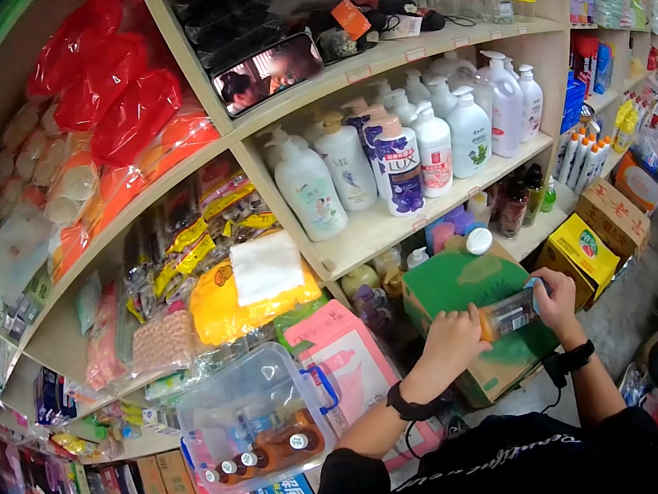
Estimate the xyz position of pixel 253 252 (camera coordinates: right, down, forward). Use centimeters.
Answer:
(-15.8, 1.2, 57.8)

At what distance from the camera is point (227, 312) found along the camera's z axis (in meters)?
0.558

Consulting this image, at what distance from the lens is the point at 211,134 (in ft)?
1.040

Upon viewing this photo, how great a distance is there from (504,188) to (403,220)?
499mm

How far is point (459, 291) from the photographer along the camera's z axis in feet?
1.627

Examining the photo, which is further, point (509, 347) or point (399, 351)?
point (399, 351)

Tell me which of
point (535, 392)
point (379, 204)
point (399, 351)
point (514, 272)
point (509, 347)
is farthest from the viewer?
point (535, 392)

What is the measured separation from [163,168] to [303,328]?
0.401m

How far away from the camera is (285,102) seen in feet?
1.072

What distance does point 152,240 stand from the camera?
64.5 centimetres

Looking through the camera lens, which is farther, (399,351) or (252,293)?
(399,351)

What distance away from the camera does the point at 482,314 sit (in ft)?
1.306

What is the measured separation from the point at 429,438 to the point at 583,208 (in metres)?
0.975

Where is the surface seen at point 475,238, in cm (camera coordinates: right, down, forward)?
(29.4, -1.6, 51.3)

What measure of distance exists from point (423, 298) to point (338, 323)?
0.594 feet

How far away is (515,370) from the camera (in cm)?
37.4

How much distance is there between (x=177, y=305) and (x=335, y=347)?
472 mm

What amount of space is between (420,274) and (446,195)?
21.2cm

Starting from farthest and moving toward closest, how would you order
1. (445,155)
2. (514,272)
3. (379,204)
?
(379,204), (445,155), (514,272)

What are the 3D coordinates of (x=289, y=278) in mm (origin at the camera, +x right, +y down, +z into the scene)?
(-78, 61, 550)

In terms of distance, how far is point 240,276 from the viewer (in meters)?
0.575

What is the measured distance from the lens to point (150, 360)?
0.578 metres

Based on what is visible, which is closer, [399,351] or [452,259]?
[452,259]
